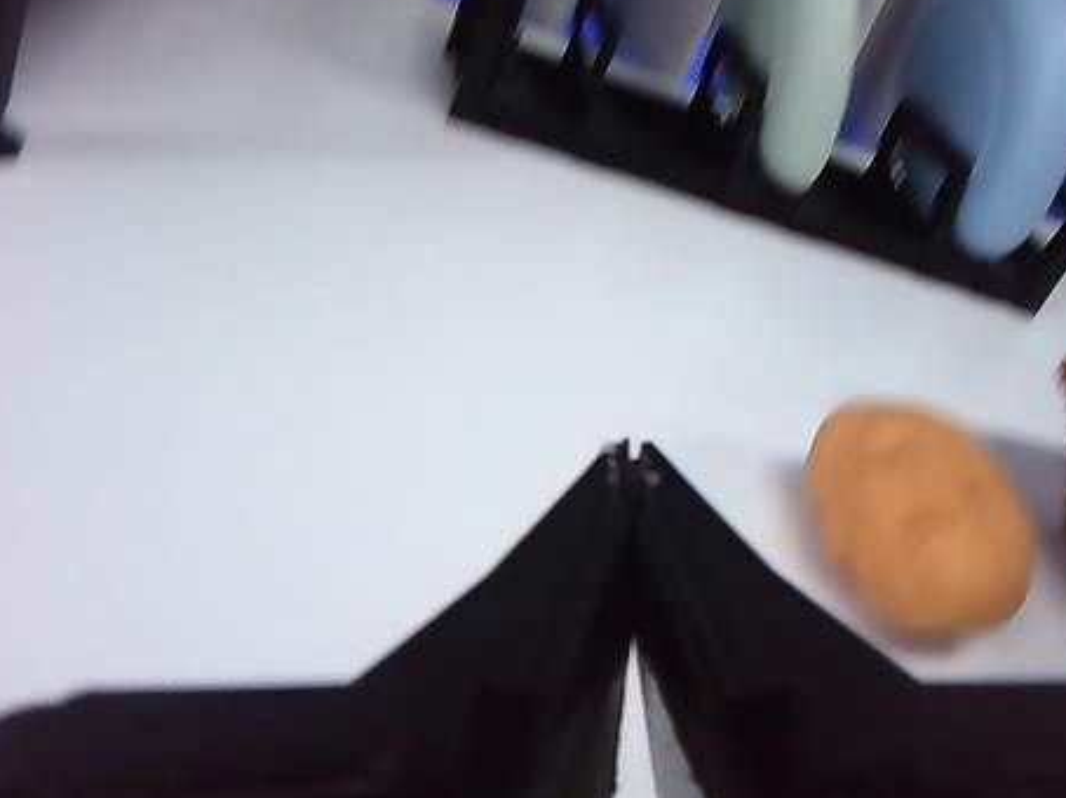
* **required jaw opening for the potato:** 3 inches.
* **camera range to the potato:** 13 inches.
